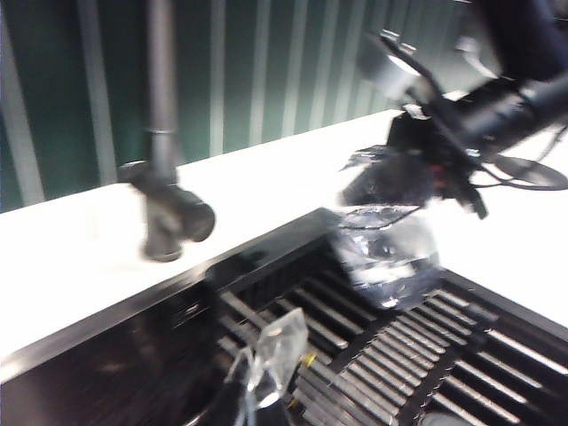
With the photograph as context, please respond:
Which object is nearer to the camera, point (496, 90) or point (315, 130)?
point (496, 90)

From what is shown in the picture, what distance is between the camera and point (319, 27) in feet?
2.02

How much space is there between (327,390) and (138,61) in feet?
1.21

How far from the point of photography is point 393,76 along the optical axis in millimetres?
281

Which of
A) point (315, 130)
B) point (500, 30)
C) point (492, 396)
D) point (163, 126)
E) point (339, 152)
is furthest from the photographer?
point (339, 152)

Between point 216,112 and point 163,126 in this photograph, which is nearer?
point 163,126

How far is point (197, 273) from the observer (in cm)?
41.9

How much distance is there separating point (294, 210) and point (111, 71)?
288mm

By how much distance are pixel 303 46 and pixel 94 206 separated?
1.224 feet

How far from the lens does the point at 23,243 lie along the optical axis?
395mm

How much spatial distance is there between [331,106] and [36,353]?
1.899 ft

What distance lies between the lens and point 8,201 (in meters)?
0.38

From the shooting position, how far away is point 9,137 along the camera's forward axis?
35.6 cm

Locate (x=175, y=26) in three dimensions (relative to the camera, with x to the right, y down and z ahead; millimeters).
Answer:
(-125, -201, 434)

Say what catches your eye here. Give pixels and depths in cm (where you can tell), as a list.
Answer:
- faucet [164,191]: 32.9 cm
- mug [389,252]

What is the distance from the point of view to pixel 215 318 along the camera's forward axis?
0.42 m

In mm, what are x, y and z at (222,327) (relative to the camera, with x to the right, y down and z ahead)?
(-73, 119, 425)

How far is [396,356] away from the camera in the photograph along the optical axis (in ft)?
1.47
